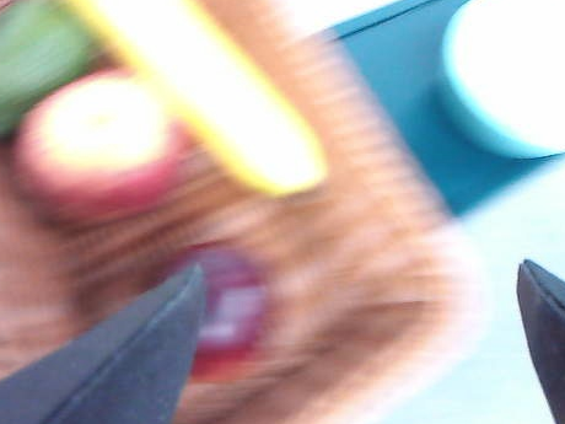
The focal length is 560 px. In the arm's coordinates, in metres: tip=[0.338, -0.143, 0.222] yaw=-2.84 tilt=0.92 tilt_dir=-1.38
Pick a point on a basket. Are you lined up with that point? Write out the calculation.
Basket: pixel (358, 253)
Spot straight below the gripper: (318, 386)
Offset right in the image: about 0.021 m
Offset up in the image: about 0.072 m
Image right, in the arm's axes = (cos(yaw), sin(yaw)) = (cos(-2.84), sin(-2.84)) = (-0.955, -0.297)
Image up, in the arm's axes = (-sin(yaw), cos(yaw)) = (0.297, -0.955)
Move = offset right * image right + offset up * image up = 0.021 * (-0.955, -0.297) + 0.072 * (0.297, -0.955) = (0.001, -0.075) m
New position = tip + move = (0.338, -0.143) + (0.001, -0.075) = (0.339, -0.218) m
Length of the move = sqrt(0.001^2 + (-0.075)^2) = 0.075 m
Lined up (within 0.02 m)? 0.075 >= 0.02, so no
